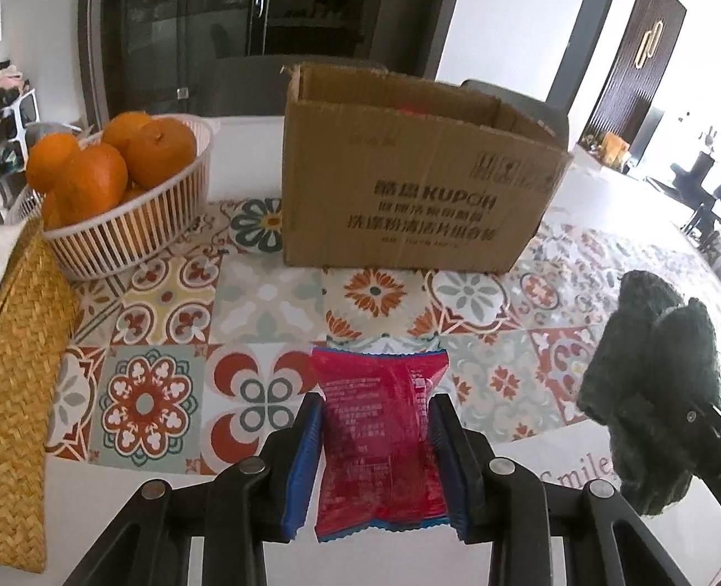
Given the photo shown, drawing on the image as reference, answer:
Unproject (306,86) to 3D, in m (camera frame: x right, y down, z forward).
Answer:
(-0.057, -0.211, 0.297)

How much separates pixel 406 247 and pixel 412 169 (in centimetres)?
8.0

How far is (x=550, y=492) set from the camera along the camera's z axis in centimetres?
6.3

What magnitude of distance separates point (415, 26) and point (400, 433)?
1700 millimetres

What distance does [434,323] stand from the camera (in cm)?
28.4

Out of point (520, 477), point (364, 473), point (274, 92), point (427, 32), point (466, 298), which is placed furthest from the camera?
point (427, 32)

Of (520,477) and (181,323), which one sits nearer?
(520,477)

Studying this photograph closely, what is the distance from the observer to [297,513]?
69 millimetres

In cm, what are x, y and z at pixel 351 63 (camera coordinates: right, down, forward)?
(-2.2, -44.1, 54.4)

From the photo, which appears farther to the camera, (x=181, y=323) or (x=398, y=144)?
(x=181, y=323)

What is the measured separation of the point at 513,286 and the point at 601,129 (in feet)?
9.79

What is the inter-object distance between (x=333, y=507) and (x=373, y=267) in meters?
0.23

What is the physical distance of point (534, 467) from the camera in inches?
8.04

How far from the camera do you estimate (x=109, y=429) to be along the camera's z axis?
17.9 centimetres

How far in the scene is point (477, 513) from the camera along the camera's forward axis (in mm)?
60

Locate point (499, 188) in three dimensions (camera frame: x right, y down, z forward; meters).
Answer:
(0.111, -0.086, 0.251)

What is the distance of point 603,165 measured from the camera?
2032mm

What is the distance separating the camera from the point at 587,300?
34.1 centimetres

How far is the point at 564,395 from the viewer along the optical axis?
0.822 ft

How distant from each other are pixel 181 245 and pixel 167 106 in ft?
4.65

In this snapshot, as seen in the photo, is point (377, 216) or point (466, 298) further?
point (466, 298)

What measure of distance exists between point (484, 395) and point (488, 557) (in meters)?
0.12

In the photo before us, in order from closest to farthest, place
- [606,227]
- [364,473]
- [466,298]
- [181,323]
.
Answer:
[364,473], [181,323], [466,298], [606,227]
